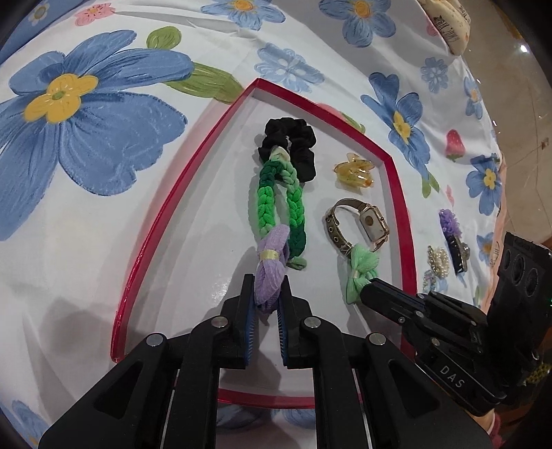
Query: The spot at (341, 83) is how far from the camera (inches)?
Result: It's roughly 11.9 in from the lens.
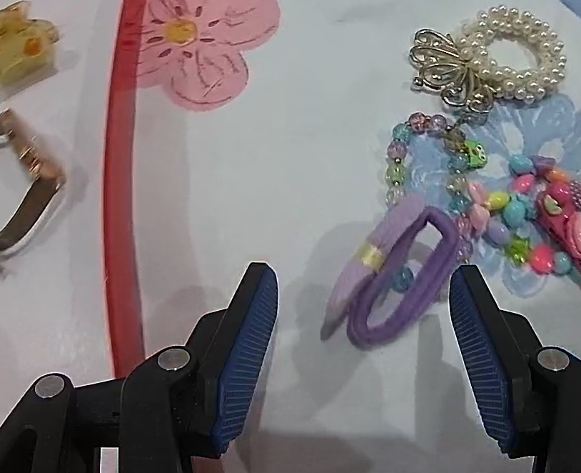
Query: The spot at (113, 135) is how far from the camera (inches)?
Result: It's roughly 5.5 in from the lens.
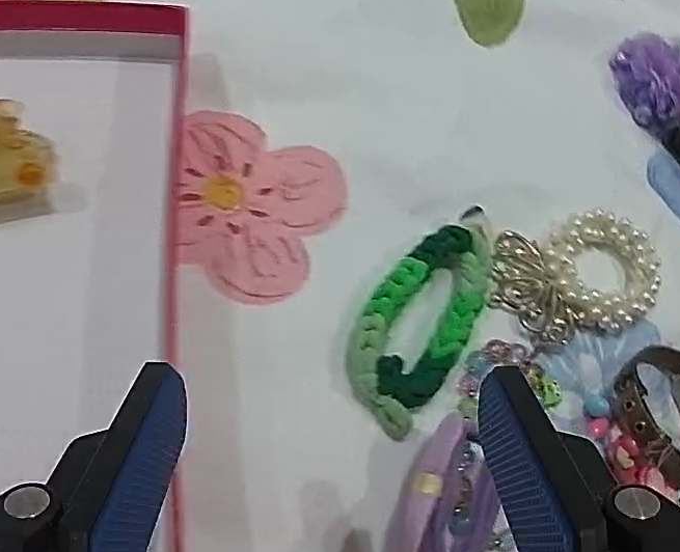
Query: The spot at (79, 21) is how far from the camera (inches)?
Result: It's roughly 9.2 in from the lens.
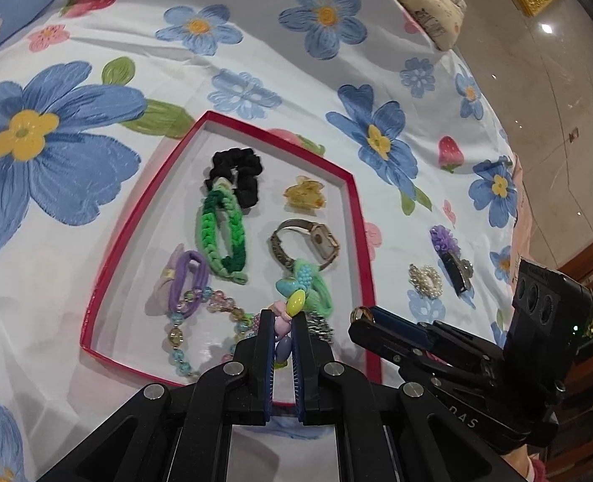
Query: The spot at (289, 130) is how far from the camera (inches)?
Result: It's roughly 14.1 in from the lens.
